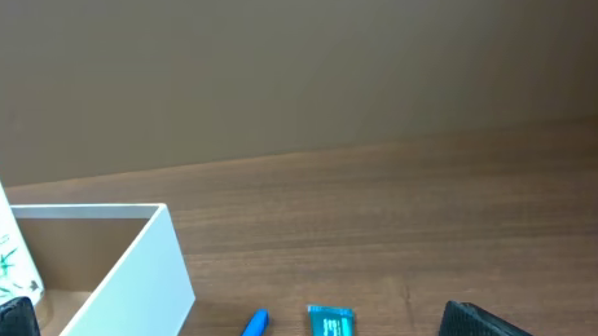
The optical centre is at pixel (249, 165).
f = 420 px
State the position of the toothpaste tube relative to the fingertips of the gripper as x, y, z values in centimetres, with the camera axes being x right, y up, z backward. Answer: (6.3, -8.3, -22.2)
